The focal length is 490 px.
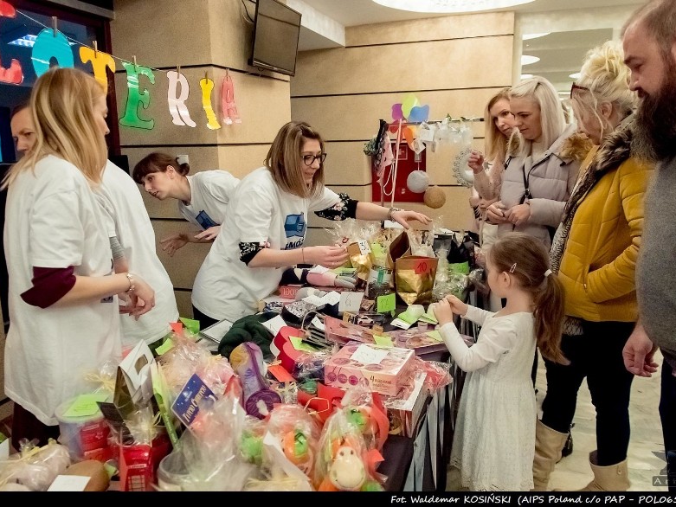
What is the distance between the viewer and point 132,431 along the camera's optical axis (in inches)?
39.1

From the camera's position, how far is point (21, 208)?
125 cm

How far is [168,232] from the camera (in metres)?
3.14

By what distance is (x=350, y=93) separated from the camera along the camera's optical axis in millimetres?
5118

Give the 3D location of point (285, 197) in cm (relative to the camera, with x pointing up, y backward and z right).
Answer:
(25, -223, -24)

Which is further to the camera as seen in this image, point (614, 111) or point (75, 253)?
point (614, 111)

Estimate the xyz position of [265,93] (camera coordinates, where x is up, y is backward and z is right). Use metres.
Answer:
(1.15, -3.49, -0.52)

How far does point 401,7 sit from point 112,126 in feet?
9.06

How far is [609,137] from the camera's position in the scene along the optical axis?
155 cm

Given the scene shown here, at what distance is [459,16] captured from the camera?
4.64 metres

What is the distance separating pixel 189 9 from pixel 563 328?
8.53 ft

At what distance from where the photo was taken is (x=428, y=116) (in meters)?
4.63

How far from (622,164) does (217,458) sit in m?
1.41

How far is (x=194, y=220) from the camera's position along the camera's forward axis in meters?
2.76

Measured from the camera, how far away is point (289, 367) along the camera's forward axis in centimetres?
148

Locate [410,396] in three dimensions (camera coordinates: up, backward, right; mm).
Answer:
(-372, -1275, 189)

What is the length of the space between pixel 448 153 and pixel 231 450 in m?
4.35

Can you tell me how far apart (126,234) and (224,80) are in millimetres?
1525

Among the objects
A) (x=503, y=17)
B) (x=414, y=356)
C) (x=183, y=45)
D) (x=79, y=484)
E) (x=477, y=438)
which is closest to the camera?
(x=79, y=484)

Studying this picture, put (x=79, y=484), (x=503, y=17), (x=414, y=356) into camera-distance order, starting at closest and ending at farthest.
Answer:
(x=79, y=484)
(x=414, y=356)
(x=503, y=17)

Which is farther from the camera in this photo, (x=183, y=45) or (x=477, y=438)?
(x=183, y=45)

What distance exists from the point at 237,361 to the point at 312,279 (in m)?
1.02
